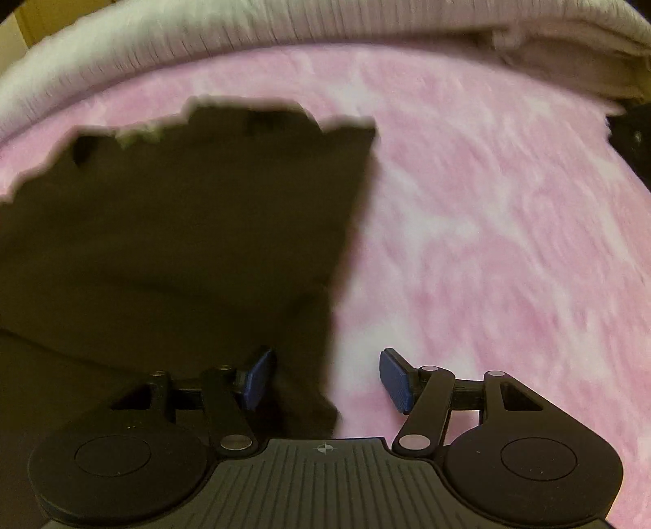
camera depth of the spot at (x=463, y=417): 12 cm
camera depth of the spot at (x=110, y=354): 13 cm
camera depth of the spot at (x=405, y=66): 27 cm
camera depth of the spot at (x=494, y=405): 6 cm
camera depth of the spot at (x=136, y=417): 6 cm
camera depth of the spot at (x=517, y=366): 14 cm
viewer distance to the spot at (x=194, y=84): 29 cm
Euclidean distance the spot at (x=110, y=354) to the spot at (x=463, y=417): 18 cm
